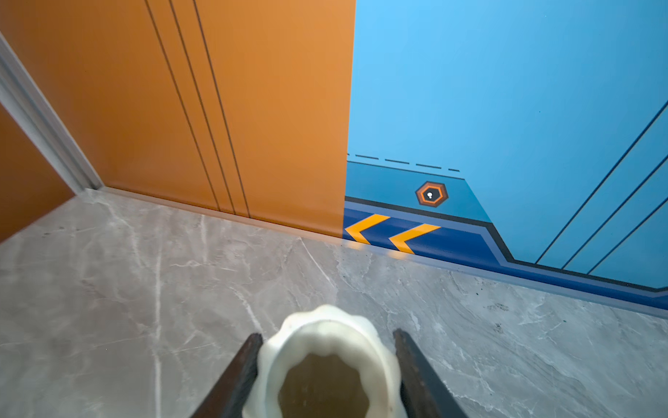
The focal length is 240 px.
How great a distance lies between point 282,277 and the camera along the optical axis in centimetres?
40.7

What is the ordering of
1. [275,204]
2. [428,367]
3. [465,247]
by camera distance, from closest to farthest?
[428,367] → [465,247] → [275,204]

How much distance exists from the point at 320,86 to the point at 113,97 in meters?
0.40

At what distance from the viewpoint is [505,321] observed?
358 mm

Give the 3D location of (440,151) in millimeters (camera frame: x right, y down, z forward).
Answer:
(147, -74, 341)

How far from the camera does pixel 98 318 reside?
352mm

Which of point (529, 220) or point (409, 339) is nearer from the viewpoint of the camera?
point (409, 339)

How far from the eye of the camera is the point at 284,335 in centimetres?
8.7

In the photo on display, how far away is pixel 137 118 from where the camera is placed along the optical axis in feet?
1.47

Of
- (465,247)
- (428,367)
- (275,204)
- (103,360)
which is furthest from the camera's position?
(275,204)

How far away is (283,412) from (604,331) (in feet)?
1.60

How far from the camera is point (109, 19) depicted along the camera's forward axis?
0.35m

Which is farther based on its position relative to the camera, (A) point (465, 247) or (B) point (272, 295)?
(A) point (465, 247)

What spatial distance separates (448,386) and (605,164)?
0.31 m

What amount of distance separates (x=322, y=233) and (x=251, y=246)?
140 millimetres

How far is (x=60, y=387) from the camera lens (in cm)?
29.2

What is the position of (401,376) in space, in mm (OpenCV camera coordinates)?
(23, 52, 83)

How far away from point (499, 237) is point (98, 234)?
28.78 inches

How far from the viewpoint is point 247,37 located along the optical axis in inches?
12.65

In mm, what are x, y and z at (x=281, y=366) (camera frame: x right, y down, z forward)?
(-18, 51, 85)

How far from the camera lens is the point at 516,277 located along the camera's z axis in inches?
16.55

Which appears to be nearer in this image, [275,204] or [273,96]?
[273,96]

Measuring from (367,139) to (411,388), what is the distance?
0.32 meters
